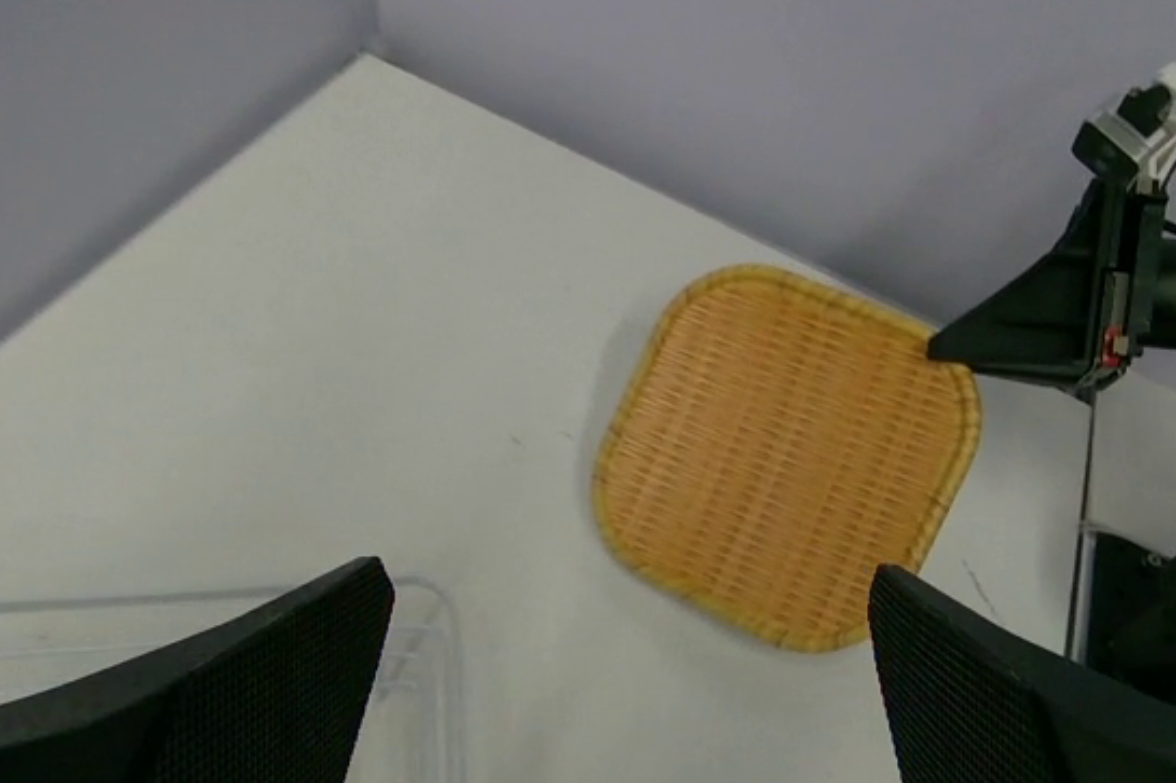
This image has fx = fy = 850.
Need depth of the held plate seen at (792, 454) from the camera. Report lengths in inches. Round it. 19
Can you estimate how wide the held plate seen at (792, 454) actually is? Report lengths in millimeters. 201
